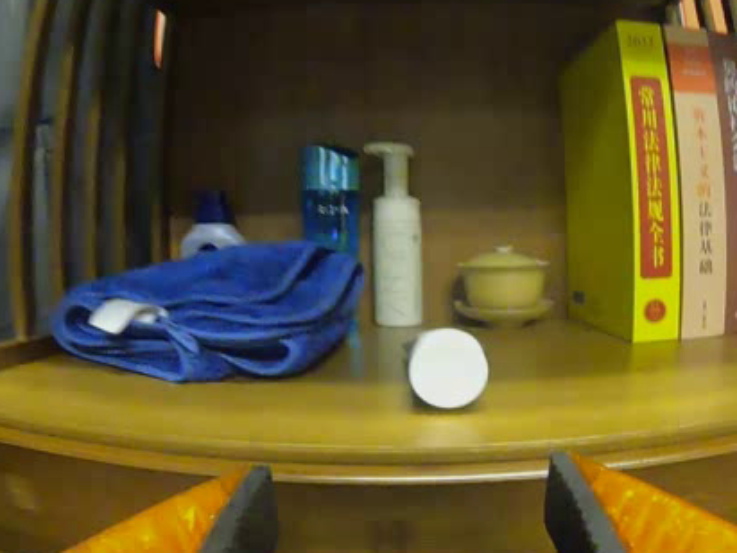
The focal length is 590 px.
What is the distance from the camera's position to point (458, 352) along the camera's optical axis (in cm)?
27.6

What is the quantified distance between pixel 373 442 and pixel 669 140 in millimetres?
329

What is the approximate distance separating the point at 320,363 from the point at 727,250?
316mm

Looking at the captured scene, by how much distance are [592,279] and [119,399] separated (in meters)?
0.39

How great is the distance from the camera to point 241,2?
0.54 m

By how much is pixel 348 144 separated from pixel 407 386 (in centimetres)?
34.1

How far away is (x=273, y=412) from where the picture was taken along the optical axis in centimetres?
28.0

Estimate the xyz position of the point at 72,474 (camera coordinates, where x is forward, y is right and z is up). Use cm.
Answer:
(23.2, -13.6, -10.5)

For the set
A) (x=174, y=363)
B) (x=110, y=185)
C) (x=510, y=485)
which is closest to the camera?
(x=510, y=485)

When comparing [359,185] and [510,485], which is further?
[359,185]

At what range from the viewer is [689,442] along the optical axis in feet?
0.70

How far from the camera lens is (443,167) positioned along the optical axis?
0.57 metres

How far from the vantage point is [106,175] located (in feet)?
1.60

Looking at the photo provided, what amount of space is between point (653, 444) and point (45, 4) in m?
0.49

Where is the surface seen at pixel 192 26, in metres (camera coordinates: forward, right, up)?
(0.577, -0.200, 0.314)

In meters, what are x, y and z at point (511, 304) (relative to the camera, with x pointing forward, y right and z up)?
(0.498, 0.124, -0.029)

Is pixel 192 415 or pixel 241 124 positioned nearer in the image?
pixel 192 415

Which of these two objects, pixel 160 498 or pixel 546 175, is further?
pixel 546 175

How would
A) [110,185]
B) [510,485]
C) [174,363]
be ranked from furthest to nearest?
[110,185] > [174,363] > [510,485]

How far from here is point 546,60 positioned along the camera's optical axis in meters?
0.55

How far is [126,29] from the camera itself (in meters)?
0.47

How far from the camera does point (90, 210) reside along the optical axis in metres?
0.45

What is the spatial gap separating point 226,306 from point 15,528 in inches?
7.78
